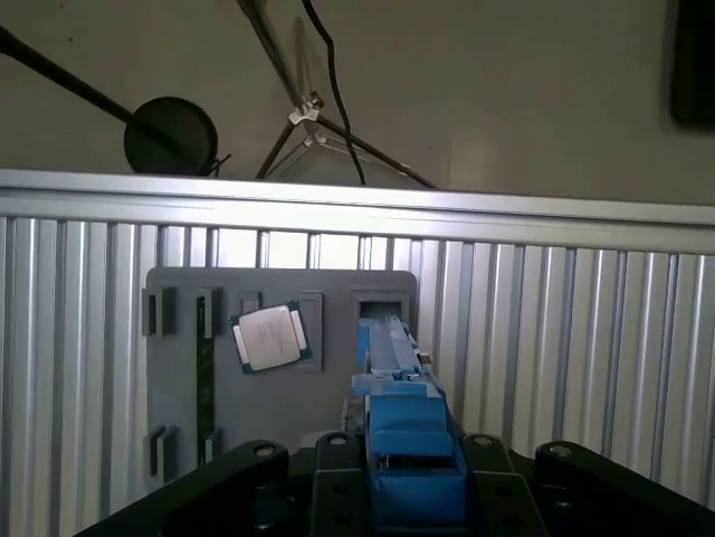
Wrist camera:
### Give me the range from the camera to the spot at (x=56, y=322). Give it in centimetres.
about 34.1 centimetres

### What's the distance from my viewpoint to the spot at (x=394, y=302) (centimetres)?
about 33.1 centimetres

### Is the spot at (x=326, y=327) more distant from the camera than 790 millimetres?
no

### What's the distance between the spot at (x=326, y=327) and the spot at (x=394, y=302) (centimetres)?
about 5.5 centimetres

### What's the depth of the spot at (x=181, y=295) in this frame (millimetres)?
about 332 millimetres

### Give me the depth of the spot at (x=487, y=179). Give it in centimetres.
about 112.9 centimetres

